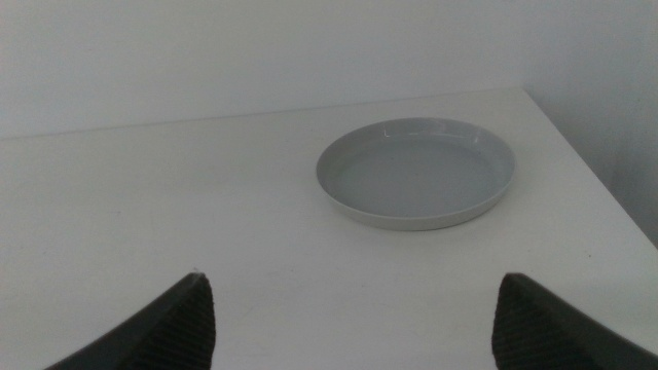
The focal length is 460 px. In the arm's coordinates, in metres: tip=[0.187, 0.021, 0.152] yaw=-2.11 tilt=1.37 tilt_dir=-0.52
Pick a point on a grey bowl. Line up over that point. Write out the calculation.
Grey bowl: pixel (414, 173)
Going straight down, the gripper lands: below the picture
Error right in the picture ≈ 0.063 m
Error up in the picture ≈ 0.308 m
Picture right, in the arm's axes = (cos(yaw), sin(yaw)) = (cos(-2.11), sin(-2.11)) = (-0.513, -0.858)
Picture up, in the arm's axes = (-sin(yaw), cos(yaw)) = (0.858, -0.513)
Move = error right × picture right + error up × picture up = 0.063 × (-0.513, -0.858) + 0.308 × (0.858, -0.513) = (0.232, -0.212) m
Goal = tip + move = (0.187, 0.021) + (0.232, -0.212) = (0.419, -0.191) m
Length of the move = √(0.232² + (-0.212)²) = 0.314 m
Lined up before the move (within 0.02 m)? 0.314 ≥ 0.02, so no
